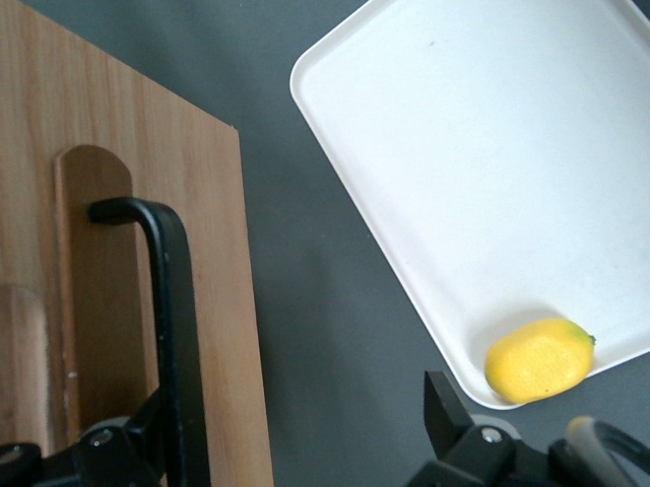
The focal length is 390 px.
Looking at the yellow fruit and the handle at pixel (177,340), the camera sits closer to the handle.
